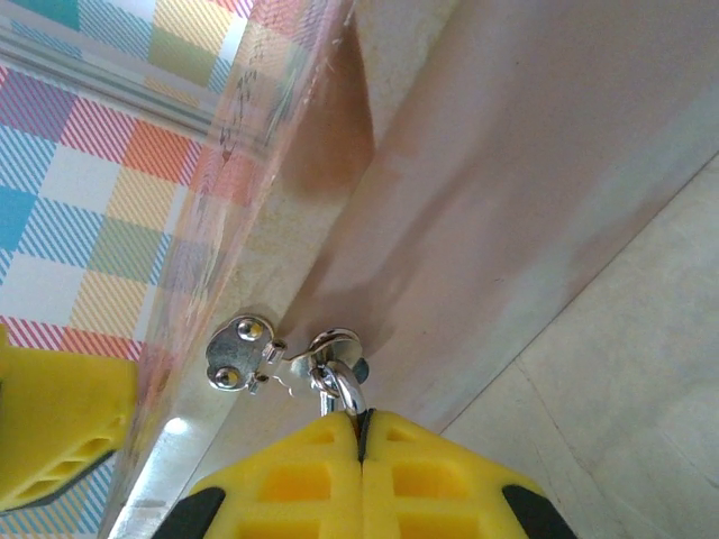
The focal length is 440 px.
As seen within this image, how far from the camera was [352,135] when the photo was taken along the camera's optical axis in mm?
75

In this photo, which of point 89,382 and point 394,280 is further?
point 89,382

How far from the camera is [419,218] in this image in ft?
0.295

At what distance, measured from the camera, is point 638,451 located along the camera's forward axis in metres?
0.092

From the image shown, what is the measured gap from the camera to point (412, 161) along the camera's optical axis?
8.2cm

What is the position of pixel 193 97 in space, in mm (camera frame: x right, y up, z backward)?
(-262, 284, -717)

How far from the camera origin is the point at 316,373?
0.101m

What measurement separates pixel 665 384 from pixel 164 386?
0.120m

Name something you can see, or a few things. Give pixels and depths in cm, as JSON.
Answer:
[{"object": "metal hasp", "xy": [242, 350], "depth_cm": 9.5}]

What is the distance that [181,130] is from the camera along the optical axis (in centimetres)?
75.5

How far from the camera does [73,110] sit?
0.682m

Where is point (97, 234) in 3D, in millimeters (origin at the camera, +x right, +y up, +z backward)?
(-391, 56, -667)

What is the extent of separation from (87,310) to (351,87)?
2.291 feet

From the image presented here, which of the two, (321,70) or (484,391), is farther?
(484,391)

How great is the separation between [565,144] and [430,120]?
3.1 cm

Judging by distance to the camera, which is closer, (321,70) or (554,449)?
(321,70)

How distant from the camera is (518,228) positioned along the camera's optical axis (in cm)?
9.9
